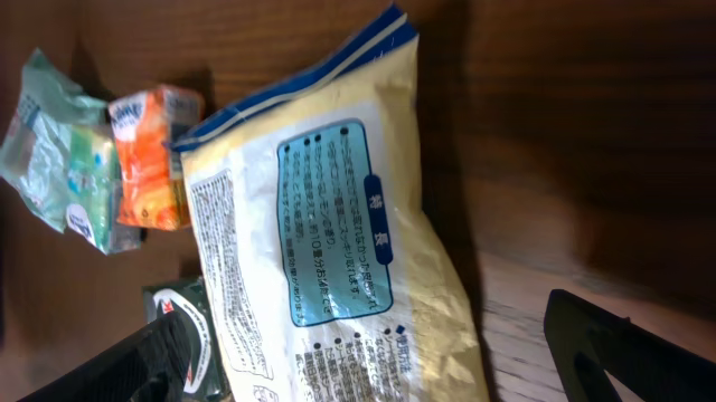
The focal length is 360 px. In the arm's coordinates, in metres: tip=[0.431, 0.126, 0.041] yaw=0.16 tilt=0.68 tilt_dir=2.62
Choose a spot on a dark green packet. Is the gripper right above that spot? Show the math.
Dark green packet: at (175, 296)
Where the gripper would land: (386, 313)
Error right in the image ~ -0.126 m
Error up in the image ~ -0.017 m (measured in the arm's xy plane; from this camera angle, the point appears above the landing spot)
Image right, in the arm's axes = (cos(yaw), sin(yaw)) = (cos(0.16), sin(0.16)) = (0.987, 0.159)
Image up, in the arm's axes = (-sin(yaw), cos(yaw)) = (-0.159, 0.987)
Move = error right * image right + error up * image up = -0.126 * (0.987, 0.159) + (-0.017) * (-0.159, 0.987) = (-0.122, -0.037) m
Target = tip + move = (0.431, 0.126) + (-0.122, -0.037) = (0.309, 0.089) m
Distance to move = sqrt((-0.122)**2 + (-0.037)**2) = 0.127 m
Lined up (within 0.02 m)? 0.127 >= 0.02, so no
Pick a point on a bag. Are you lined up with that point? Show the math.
Bag: at (339, 299)
Where the gripper would land: (386, 313)
Error right in the image ~ -0.014 m
Error up in the image ~ 0.002 m
Image right, in the arm's axes = (cos(yaw), sin(yaw)) = (cos(0.16), sin(0.16)) = (0.987, 0.159)
Image up, in the arm's axes = (-sin(yaw), cos(yaw)) = (-0.159, 0.987)
Move = error right * image right + error up * image up = -0.014 * (0.987, 0.159) + 0.002 * (-0.159, 0.987) = (-0.014, 0.000) m
Target = tip + move = (0.431, 0.126) + (-0.014, 0.000) = (0.417, 0.126) m
Distance to move = sqrt((-0.014)**2 + 0.000**2) = 0.014 m
Lined up (within 0.02 m)? 0.014 < 0.02, so yes
